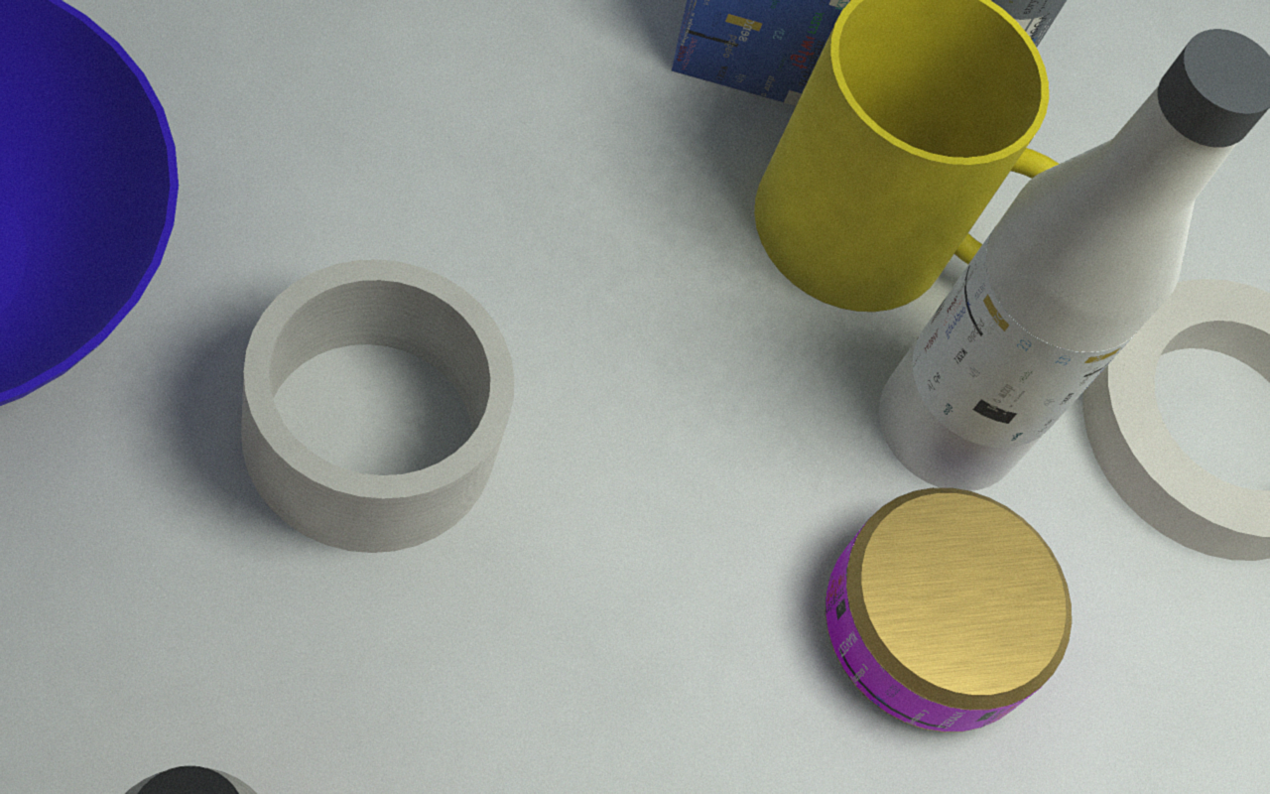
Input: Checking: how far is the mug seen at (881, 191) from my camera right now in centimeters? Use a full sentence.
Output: From the look of it, the mug seen at (881, 191) is 67.9 cm from the camera.
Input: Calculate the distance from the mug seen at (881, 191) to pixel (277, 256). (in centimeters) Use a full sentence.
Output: Measured in 3D, the distance from the mug seen at (881, 191) to pixel (277, 256) is 23.0 cm.
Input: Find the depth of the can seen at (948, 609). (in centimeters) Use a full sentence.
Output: The can seen at (948, 609) has a depth from the camera of 65.8 cm.
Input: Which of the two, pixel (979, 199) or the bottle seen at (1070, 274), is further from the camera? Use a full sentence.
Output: Measured from the camera, the farther of pixel (979, 199) and the bottle seen at (1070, 274) is pixel (979, 199).
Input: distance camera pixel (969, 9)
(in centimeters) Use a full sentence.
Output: Along the camera's viewing axis, pixel (969, 9) is 70.1 cm out.
